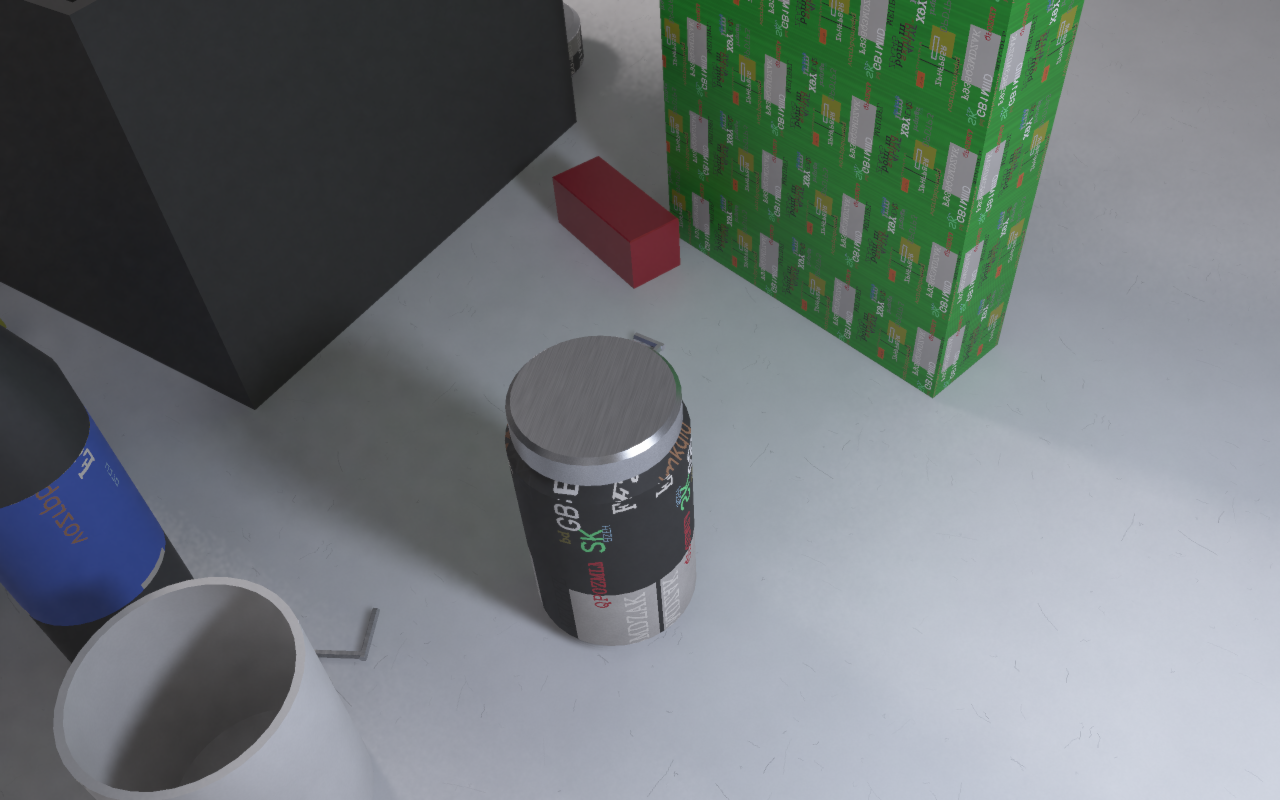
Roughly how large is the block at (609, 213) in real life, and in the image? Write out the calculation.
Physical size ~ 8.7 cm
Edge pixels: (563, 172), (672, 268)
Size in the image = sqrt((672 - 563)**2 + (268 - 172)**2) = 145 px
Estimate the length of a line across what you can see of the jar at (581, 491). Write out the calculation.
Physical size ~ 6.6 cm
Edge pixels: (516, 494), (692, 487)
Size in the image = sqrt((692 - 516)**2 + (494 - 487)**2) = 176 px
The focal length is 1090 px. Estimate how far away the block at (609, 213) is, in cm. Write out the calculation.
Depth = focal length * physical size / size in the image = 1090 * 8.7 / 145 = 65.4 cm
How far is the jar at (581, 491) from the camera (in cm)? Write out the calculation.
Depth = focal length * physical size / size in the image = 1090 * 6.6 / 176 = 40.9 cm
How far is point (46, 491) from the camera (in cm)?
39.1
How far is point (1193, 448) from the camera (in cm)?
51.7
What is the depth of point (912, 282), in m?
0.513
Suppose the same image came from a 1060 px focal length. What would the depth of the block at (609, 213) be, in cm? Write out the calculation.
Depth = focal length * physical size / size in the image = 1060 * 8.7 / 145 = 63.6 cm
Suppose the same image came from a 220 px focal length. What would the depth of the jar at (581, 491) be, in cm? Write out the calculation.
Depth = focal length * physical size / size in the image = 220 * 6.6 / 176 = 8.2 cm
